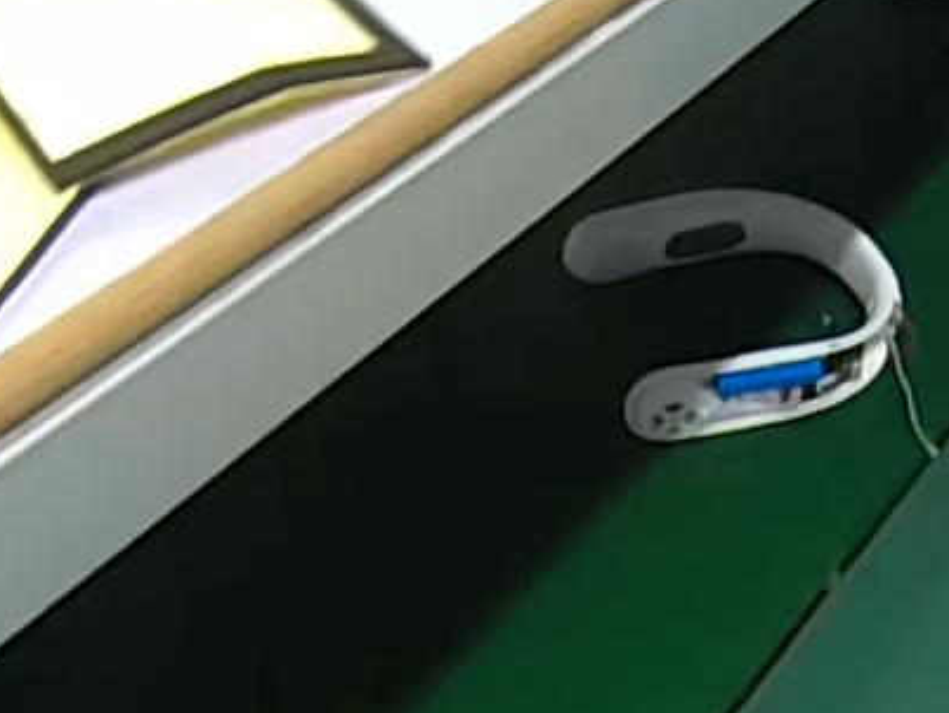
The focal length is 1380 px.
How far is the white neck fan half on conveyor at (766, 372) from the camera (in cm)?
91.2
